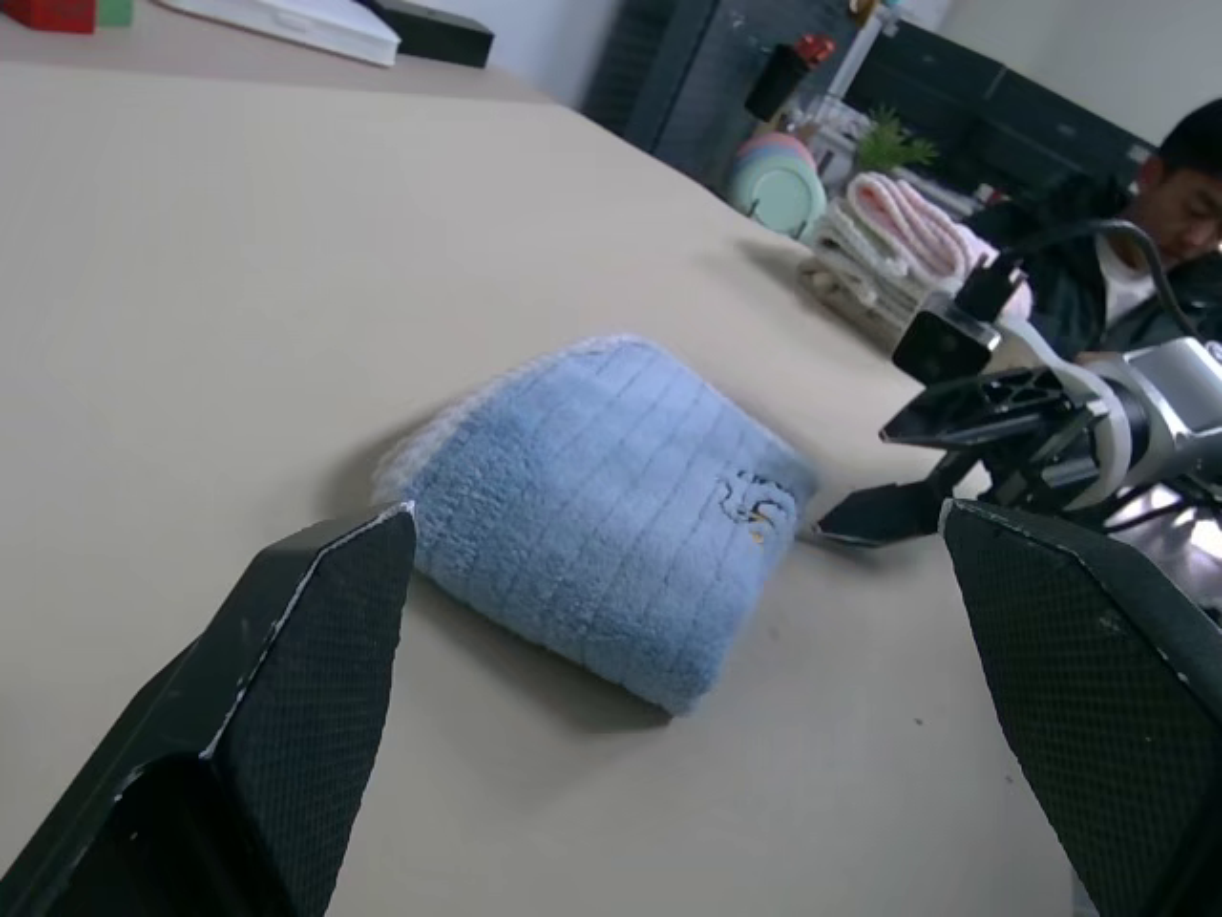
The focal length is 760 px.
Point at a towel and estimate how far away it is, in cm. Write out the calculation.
Pixel: (608, 511)
Endpoints: (446, 411), (761, 587)
Apparent size = √((761 − 446)² + (587 − 411)²) = 361 px
Real size ≈ 11.4 cm
Depth = focal length × real size / apparent size = 760 × 11.4 / 361 = 24.0 cm
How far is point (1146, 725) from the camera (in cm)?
6.4
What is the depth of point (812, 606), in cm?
30.0
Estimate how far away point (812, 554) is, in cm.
33.0
